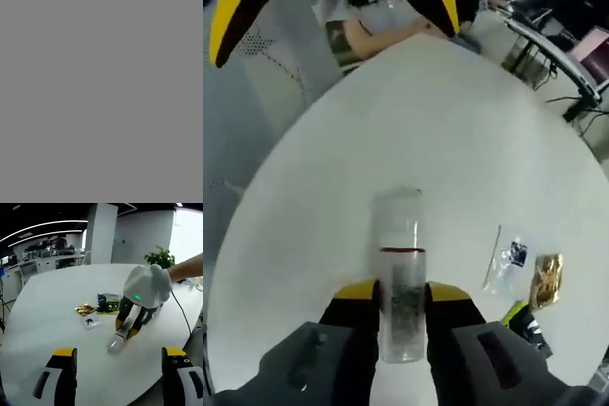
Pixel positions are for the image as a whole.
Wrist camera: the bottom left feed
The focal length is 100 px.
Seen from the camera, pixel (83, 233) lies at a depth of 409.4 centimetres.
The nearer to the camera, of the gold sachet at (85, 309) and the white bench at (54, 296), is the gold sachet.
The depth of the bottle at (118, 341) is 24.0 centimetres.
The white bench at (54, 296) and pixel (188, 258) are 266.0 centimetres apart.
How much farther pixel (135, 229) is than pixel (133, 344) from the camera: 205.8 centimetres.
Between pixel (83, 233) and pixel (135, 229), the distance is 304.3 centimetres.
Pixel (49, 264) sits 188.4 centimetres from the camera.
